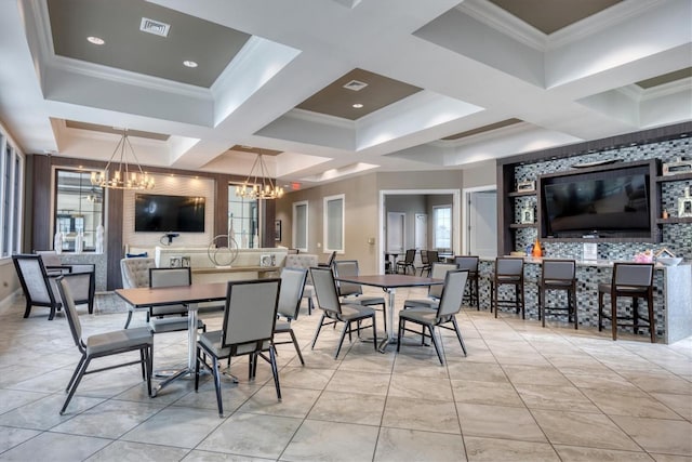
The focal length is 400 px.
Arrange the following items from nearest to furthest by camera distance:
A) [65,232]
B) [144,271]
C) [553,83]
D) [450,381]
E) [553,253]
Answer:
[450,381], [553,83], [144,271], [553,253], [65,232]

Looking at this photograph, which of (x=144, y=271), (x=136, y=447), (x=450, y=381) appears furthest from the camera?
(x=144, y=271)

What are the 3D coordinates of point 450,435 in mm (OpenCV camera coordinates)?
(633, 1241, 2426)

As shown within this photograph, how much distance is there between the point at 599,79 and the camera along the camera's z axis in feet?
12.9

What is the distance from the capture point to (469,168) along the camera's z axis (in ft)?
29.1

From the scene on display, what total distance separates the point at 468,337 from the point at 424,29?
3.48 meters

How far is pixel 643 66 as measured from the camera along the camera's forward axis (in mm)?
3652

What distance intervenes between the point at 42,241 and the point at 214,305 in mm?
5768

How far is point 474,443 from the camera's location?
234cm

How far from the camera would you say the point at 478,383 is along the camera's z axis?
10.8ft

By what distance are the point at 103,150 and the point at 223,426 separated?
783 cm

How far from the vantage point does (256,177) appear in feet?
35.0

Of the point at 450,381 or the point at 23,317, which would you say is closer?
the point at 450,381

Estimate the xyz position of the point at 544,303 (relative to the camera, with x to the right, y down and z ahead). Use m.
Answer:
(2.83, 1.03, 5.70)

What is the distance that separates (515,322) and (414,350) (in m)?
2.31

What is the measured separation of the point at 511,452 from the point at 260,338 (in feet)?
5.67

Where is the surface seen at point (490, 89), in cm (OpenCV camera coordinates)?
(154, -151, 425)

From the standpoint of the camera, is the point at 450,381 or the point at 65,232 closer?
the point at 450,381

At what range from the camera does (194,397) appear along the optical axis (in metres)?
2.96

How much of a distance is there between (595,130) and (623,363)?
3.39 meters

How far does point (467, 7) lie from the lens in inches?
135

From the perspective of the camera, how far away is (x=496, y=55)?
3.74m

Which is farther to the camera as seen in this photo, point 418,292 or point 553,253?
point 418,292
